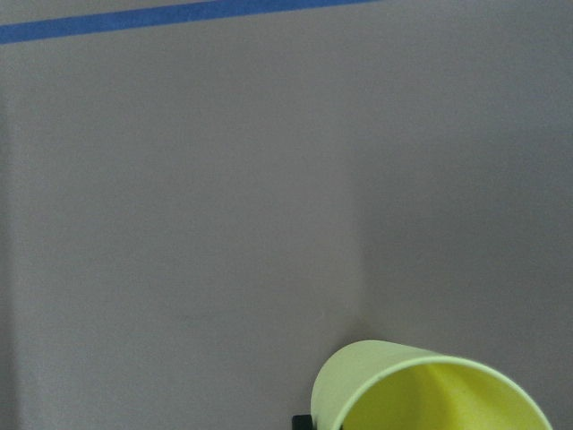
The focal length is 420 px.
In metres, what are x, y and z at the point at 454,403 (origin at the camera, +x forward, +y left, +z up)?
(0.190, -0.076, -0.085)

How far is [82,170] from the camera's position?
0.678 feet

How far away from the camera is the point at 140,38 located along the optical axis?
0.693 ft

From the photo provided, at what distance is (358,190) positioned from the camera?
0.208 metres

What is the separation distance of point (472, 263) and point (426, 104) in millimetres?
83

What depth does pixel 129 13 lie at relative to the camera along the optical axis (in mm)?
212

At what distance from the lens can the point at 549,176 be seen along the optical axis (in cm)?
21.0

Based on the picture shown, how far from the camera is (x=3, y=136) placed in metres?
0.207

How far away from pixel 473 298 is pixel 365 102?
112mm

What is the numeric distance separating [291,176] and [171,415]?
0.129 metres

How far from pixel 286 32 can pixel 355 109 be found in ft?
0.175

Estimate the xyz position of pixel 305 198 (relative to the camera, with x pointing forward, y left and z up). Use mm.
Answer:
(208, -9, 10)

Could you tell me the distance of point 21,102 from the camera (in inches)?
8.19

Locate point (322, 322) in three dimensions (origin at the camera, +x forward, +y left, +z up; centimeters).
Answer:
(20.4, -1.8, -5.2)

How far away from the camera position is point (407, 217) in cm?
20.8

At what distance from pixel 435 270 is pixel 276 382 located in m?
0.095

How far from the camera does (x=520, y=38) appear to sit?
8.45 inches

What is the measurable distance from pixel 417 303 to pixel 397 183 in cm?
6.0
